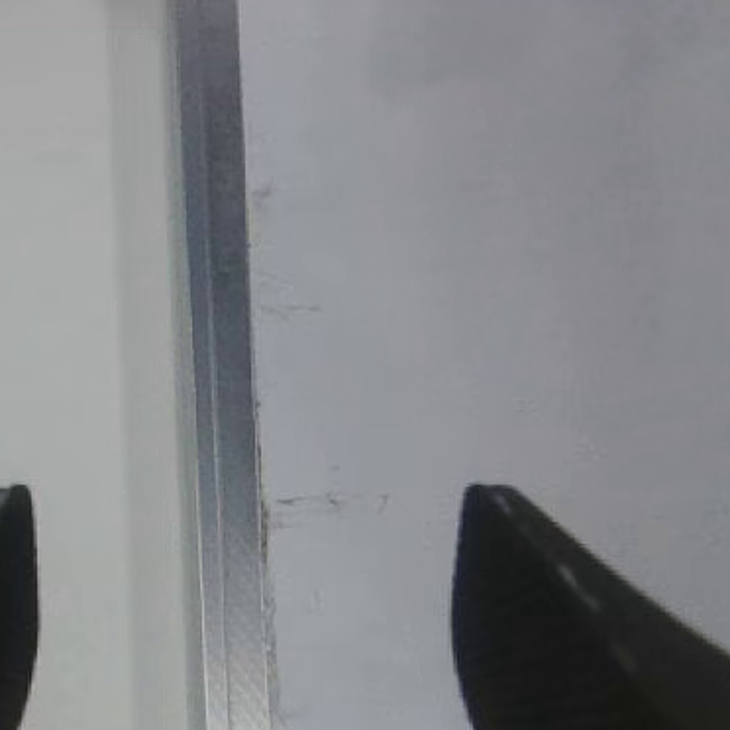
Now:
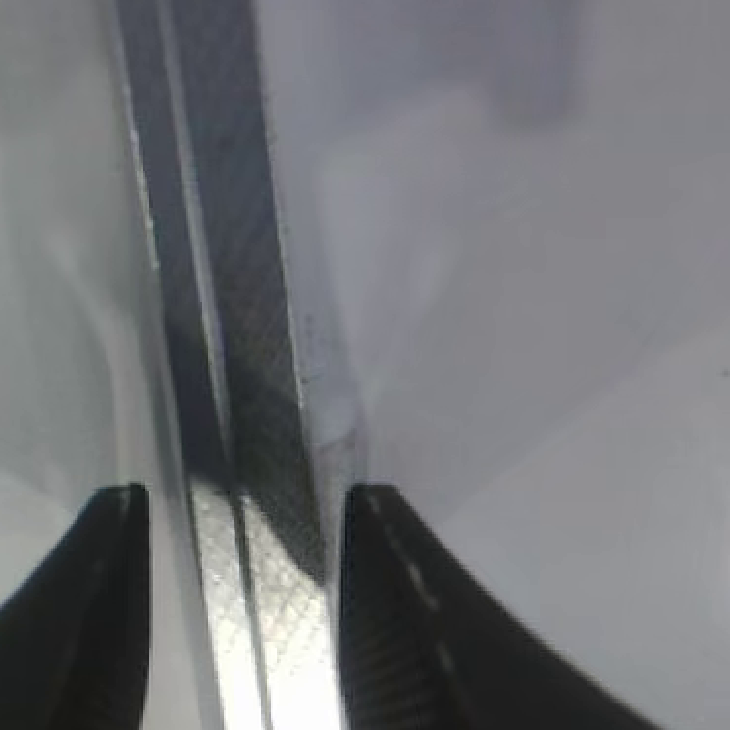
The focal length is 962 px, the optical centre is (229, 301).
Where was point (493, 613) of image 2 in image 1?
on the gripper
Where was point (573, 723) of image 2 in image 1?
on the gripper
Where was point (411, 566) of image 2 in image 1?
on the gripper
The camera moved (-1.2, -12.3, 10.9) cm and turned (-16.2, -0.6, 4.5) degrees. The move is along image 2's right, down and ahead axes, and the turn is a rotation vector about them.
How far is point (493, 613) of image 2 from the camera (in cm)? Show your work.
Same point in image 1: it moves with the camera, so can't triangulate
Depth by eye ≈ 8.8 cm
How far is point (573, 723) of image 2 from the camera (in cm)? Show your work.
Same point in image 1: it moves with the camera, so can't triangulate
Depth by eye ≈ 7.1 cm
